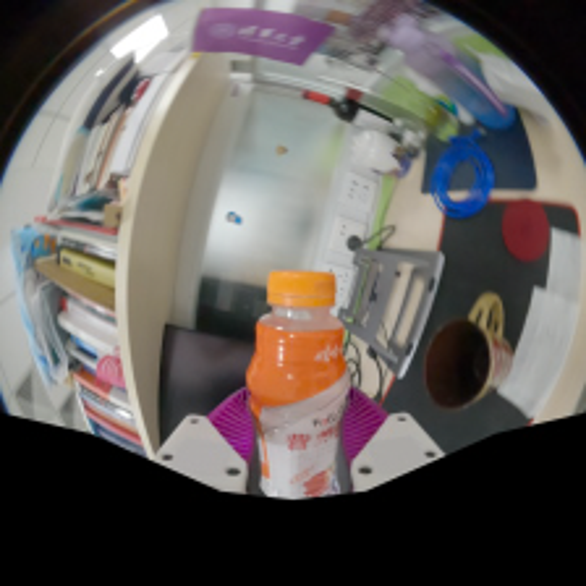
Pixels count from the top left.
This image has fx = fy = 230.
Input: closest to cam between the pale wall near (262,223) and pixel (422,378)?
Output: pixel (422,378)
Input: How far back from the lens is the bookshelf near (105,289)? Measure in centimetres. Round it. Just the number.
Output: 31
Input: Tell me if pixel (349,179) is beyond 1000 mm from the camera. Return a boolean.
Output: false
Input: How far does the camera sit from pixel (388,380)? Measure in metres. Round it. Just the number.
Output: 0.41
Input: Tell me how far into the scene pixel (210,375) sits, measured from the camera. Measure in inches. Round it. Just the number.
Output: 19
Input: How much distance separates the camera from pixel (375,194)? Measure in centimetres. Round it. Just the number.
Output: 50
